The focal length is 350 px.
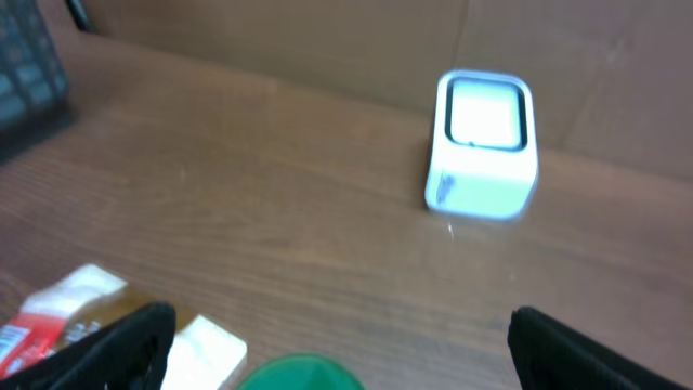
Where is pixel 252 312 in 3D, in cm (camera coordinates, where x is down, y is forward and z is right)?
(8.7, 25.6, -6.6)

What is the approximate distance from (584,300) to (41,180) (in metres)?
0.507

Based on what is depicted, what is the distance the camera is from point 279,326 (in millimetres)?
248

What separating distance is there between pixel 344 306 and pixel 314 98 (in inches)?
12.11

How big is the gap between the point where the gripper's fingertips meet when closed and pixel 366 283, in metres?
0.184

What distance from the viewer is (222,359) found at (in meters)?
0.227

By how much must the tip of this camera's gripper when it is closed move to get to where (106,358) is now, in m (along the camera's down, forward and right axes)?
(-0.002, -0.025, -0.047)

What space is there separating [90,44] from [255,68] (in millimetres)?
314

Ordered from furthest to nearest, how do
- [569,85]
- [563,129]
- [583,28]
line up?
[563,129] → [569,85] → [583,28]

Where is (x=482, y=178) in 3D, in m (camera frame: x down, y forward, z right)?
(-0.013, 0.294, 0.117)

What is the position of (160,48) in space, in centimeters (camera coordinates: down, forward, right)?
(-25.0, 60.0, -31.4)

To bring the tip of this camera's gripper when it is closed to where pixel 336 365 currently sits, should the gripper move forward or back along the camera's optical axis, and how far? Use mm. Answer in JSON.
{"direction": "forward", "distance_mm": 135}

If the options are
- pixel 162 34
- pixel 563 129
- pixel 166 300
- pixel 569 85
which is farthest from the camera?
pixel 162 34

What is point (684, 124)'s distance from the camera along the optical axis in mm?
347

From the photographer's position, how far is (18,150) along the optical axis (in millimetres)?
378

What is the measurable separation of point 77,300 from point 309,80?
382mm

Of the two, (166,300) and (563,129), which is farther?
(563,129)

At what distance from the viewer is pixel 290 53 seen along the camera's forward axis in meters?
0.492

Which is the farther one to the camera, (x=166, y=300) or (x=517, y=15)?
(x=517, y=15)

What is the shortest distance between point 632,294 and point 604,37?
0.236m

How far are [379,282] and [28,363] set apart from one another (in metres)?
0.223

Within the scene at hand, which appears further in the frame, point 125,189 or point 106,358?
point 125,189

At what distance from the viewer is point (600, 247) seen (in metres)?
0.303

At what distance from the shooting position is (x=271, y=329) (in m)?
0.247

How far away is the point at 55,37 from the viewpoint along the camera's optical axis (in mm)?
620

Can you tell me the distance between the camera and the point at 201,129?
42.2 cm

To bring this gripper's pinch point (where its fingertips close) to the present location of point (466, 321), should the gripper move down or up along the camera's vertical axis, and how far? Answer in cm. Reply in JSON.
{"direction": "down", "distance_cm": 5.8}
